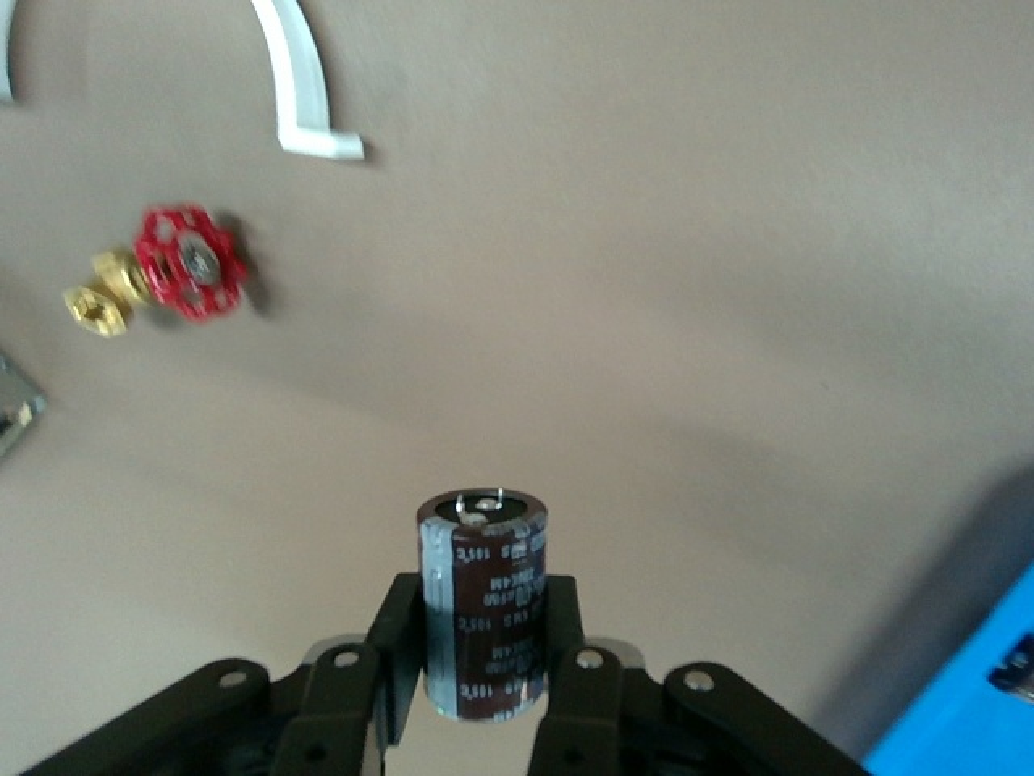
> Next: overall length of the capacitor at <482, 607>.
0.051 m.
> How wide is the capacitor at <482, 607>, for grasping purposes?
0.027 m.
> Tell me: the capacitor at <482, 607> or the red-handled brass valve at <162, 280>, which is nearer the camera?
The capacitor.
